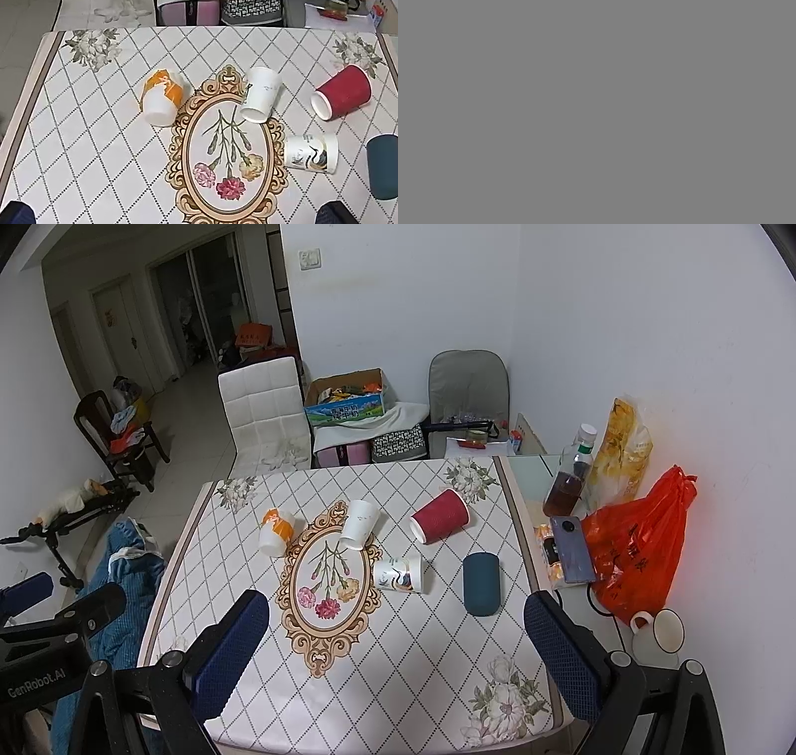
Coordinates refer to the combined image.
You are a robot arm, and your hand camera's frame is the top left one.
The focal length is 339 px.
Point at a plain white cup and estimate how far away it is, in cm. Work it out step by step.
Location: (261, 95)
Endpoints: (256, 122), (268, 67)
Apparent size = sqrt((268 - 256)^2 + (122 - 67)^2) = 56 px
Real size: about 10.0 cm
Depth = focal length * real size / apparent size = 339 * 10.0 / 56 = 60.5 cm
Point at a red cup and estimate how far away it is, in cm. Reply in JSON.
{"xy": [342, 92], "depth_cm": 54.5}
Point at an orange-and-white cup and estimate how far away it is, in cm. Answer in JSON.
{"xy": [162, 90], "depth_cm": 56.1}
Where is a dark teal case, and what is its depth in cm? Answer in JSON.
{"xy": [384, 166], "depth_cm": 46.8}
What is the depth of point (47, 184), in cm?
53.4
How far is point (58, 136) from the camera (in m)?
0.590
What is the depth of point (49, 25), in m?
1.816
